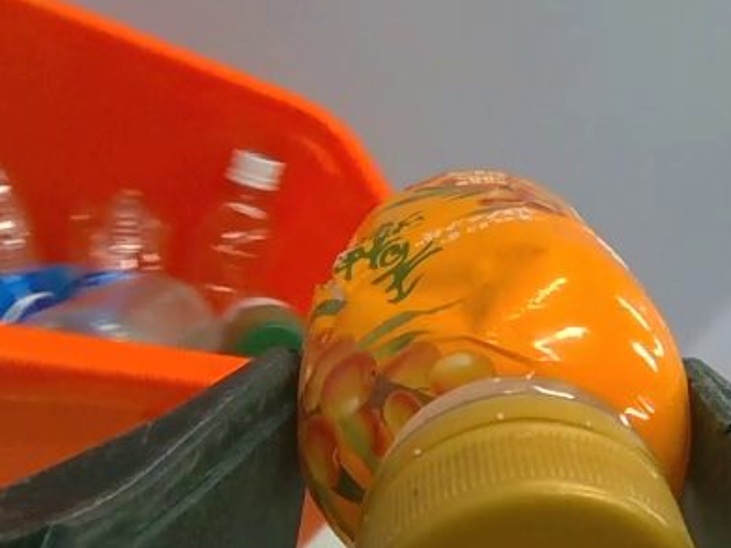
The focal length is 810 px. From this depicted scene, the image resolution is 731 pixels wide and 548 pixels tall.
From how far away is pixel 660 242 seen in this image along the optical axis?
37.95 inches

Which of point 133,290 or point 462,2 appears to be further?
point 462,2

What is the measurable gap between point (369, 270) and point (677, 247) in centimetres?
93.2

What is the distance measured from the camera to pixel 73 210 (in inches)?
22.39

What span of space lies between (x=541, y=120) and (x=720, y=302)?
447 mm

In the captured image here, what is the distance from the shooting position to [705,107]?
0.847 meters

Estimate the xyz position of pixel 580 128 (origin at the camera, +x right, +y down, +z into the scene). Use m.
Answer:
(0.227, -0.154, 0.832)

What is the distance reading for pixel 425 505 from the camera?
0.082 metres

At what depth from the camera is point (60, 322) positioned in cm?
43.0

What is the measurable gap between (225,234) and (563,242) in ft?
1.579

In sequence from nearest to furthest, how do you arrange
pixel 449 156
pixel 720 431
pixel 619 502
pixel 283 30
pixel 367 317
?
pixel 619 502 < pixel 720 431 < pixel 367 317 < pixel 283 30 < pixel 449 156

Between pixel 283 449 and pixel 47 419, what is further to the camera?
pixel 47 419

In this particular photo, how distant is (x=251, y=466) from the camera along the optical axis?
0.115 metres

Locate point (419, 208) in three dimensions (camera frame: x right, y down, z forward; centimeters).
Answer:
(1.0, -1.2, 14.6)

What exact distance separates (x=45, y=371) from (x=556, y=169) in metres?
0.662

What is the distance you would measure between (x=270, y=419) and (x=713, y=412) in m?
0.064

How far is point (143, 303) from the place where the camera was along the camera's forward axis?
454 millimetres

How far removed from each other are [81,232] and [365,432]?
481 millimetres

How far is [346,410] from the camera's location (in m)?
0.115

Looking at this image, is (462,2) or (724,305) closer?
(462,2)

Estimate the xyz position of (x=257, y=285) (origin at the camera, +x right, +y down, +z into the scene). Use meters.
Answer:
(-0.075, 0.008, 0.605)

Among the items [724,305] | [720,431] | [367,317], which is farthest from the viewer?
[724,305]

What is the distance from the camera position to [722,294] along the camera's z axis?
41.45 inches
